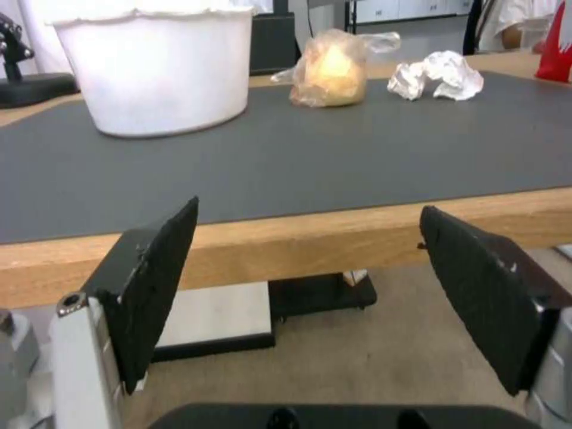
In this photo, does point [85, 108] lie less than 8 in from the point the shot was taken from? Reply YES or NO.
NO.

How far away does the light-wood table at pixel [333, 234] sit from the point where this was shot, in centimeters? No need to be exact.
About 18 cm.

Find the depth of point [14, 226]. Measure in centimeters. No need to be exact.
About 20 cm.

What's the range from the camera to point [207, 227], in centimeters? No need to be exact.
About 19 cm.

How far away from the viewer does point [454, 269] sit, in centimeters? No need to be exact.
About 11 cm.

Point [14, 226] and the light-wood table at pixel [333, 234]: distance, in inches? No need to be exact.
About 8 in.

